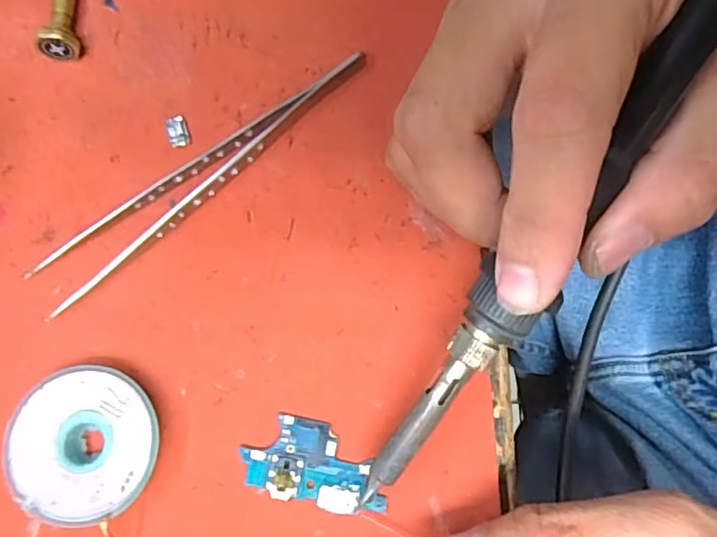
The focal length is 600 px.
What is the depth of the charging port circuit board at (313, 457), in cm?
18.5
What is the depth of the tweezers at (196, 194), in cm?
20.4
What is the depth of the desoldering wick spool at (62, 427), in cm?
18.2
